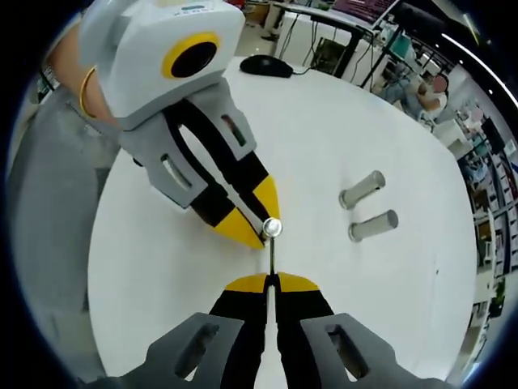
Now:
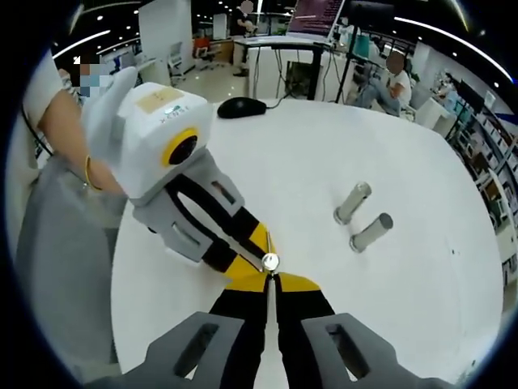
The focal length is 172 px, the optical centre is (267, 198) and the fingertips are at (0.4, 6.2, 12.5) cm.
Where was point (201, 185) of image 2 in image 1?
[209, 116]
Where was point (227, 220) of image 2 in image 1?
[231, 163]
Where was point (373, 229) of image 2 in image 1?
[376, 222]
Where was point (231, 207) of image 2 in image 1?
[239, 150]
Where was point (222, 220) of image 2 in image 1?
[225, 163]
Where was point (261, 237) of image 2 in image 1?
[267, 193]
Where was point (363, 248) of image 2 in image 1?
[360, 239]
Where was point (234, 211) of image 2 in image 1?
[241, 155]
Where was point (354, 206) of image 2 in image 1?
[363, 194]
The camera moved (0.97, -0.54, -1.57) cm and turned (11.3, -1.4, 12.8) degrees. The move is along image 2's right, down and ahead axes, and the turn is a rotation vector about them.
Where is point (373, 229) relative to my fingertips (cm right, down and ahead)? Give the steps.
In image 1: (376, 222)
Lens distortion: too large to triangulate
Depth by eye: about 15.3 cm
Right of the camera: about 11.1 cm
Down from the camera: about 3.2 cm
From the fingertips = (right, down, depth) - fingertips = (11.1, 3.2, 15.3) - (0.4, 6.2, 12.5) = (10.7, -3.0, 2.8) cm
Between the fingers? no
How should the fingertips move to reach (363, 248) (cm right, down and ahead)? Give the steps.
In image 1: (360, 239)
Lens distortion: significant, but it mostly cancels in the depth
Corrected for the turn = (360, 239) rotated by (-11.3, 1.4, -12.8) degrees = (382, 253)
Shift in x = 382 - 363 = 19 px
Pixels from centre = 382 - 267 = 115 px
Depth = (focal length * move right - pixels from centre * move ahead) / shift = (172 * 0.97 - 115 * (-1.57)) / 19 = (166.84 - (-180.55)) / 19 = 347.39 / 19 = 18.3 cm
Right of the camera: about 11.9 cm
Down from the camera: about 6.2 cm
From the fingertips = (right, down, depth) - fingertips = (11.9, 6.2, 18.3) - (0.4, 6.2, 12.5) = (11.5, 0.0, 5.8) cm
Between the fingers? no
